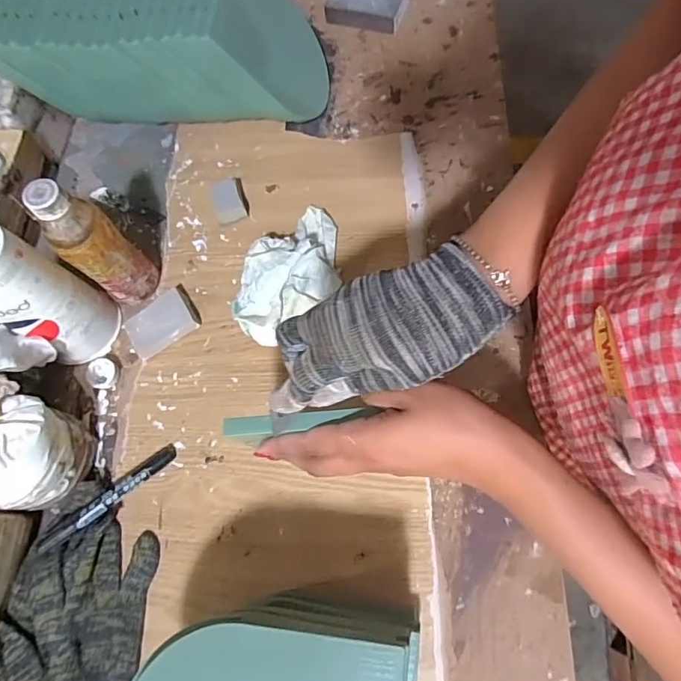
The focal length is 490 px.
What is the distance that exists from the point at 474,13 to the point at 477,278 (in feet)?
1.887

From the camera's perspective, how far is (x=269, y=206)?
0.578 metres

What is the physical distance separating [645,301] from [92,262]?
0.451m

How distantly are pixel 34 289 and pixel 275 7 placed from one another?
0.409 meters

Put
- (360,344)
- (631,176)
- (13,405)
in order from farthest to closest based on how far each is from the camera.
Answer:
1. (13,405)
2. (360,344)
3. (631,176)

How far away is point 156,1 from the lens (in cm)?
49.6

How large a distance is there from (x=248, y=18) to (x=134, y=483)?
0.490 m

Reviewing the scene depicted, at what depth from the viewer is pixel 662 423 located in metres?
0.149

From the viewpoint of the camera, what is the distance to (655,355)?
148mm

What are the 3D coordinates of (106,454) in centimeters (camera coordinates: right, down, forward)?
(-23.2, 11.2, 50.4)

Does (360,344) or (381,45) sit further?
(381,45)

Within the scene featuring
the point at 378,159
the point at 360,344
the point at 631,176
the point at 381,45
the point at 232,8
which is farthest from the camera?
the point at 381,45

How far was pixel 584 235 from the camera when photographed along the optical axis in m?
0.210

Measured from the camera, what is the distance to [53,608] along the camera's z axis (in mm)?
438

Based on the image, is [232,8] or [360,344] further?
[232,8]

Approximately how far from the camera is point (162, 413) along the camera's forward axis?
507mm

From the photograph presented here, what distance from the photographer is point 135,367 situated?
1.736ft

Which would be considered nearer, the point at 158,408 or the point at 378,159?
the point at 158,408

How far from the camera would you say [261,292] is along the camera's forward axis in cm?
50.1

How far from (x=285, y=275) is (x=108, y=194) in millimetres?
284

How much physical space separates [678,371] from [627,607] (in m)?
0.203

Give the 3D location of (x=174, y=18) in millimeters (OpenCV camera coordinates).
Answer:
(-166, -324, 486)

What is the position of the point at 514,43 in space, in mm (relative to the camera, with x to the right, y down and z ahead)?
(703, -1200, 1915)
